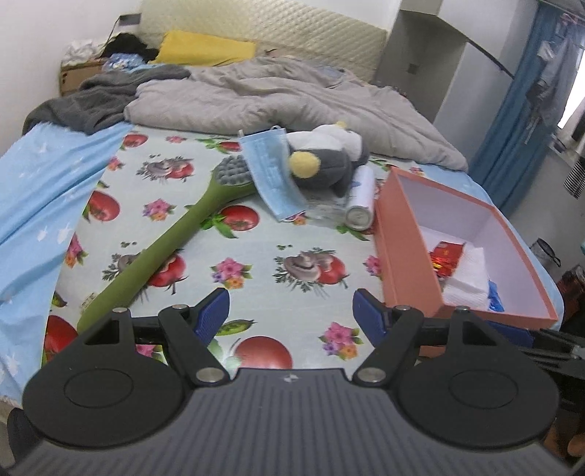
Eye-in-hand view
I'm trying to tell which is farther from the camera, the point at 309,314 or the point at 437,118.
Answer:
point at 437,118
How far would I have to move to get from the point at 437,118 to the point at 493,186 in a straight line? In cm, please. Leave out the unit.
Answer:
83.6
Find which of the point at 493,186 and the point at 472,423 lies farther from the camera.
Answer:
point at 493,186
is the point at 264,147 behind the point at 433,161 depth-wise
Return a boolean.
Answer:
False
From the camera, how far is the point at 264,203? In cm, please. Leave out the unit.
Answer:
51.8
how far apart the point at 309,314 and the point at 264,203
In cm, please. Leave out the unit.
Answer:
23.9
Estimate how far the point at 472,423 lies from the point at 264,147 in the physical scene. In cm, please. Leave out the unit.
Answer:
52.5
